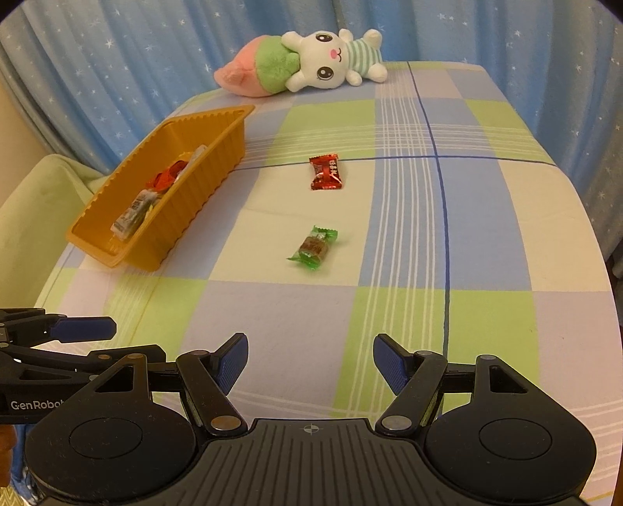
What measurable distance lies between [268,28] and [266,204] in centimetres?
66.0

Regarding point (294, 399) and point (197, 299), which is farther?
point (197, 299)

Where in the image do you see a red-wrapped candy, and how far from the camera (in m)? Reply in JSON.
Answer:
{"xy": [325, 172], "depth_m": 0.305}

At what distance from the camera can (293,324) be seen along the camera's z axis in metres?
0.228

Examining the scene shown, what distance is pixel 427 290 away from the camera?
214 millimetres

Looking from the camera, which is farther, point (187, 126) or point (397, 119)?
point (187, 126)

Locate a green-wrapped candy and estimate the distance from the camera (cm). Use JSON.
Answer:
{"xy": [313, 248], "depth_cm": 24.8}

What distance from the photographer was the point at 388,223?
0.261 m

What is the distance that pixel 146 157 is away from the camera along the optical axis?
0.405m

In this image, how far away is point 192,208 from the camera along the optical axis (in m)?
0.325

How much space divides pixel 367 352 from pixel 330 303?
50 millimetres

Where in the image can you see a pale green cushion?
[35,202]

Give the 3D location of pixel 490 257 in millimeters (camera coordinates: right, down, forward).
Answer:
(152, -10, 213)

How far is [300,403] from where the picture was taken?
19.0cm

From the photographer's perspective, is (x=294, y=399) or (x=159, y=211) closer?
(x=294, y=399)

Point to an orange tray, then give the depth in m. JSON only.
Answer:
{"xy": [203, 187], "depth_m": 0.329}

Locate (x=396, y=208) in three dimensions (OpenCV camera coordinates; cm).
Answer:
(8.3, -5.9, 26.9)

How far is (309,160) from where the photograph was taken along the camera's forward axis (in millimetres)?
326

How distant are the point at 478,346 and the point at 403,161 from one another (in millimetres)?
219

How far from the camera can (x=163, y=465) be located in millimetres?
40

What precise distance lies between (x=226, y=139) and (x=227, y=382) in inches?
12.41
